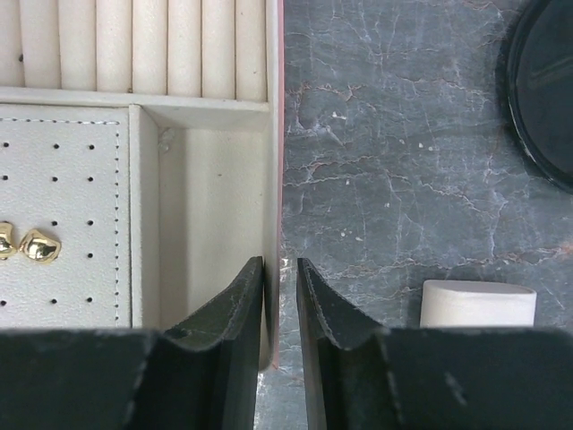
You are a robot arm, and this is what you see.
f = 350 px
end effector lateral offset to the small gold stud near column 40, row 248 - Left: 8.5 cm
